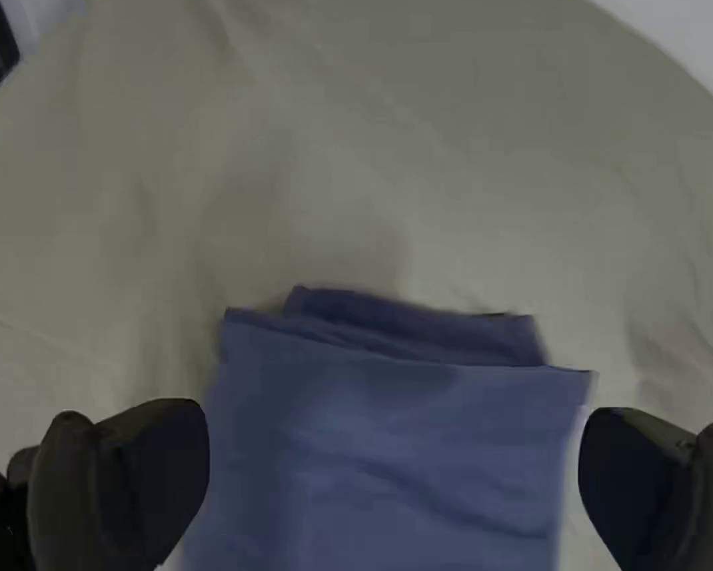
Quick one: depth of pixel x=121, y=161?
From the lens, pixel x=121, y=161 is about 21.7cm away.

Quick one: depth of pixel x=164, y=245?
From the lens, pixel x=164, y=245 is about 21.3cm away.

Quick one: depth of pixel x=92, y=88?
From the lens, pixel x=92, y=88 is about 22.8cm away.

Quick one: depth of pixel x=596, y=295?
From the lens, pixel x=596, y=295 is about 26.7cm away.

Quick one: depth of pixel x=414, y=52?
From the lens, pixel x=414, y=52 is about 31.6cm away.

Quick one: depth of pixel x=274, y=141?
From the lens, pixel x=274, y=141 is about 24.7cm away.

